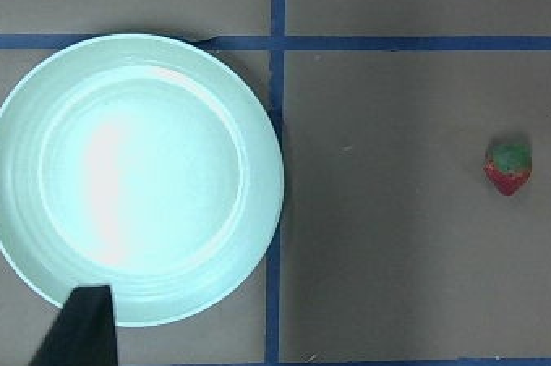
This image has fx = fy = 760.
Relative to my fingertips, how far to the side is the plate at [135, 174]? Measure in centimetres. Return JSON. Positive means left.
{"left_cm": 12.3}
how far forward along the gripper's axis is the plate relative to the finger tips
Measure in centimetres. Return JSON.
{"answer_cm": 34.7}
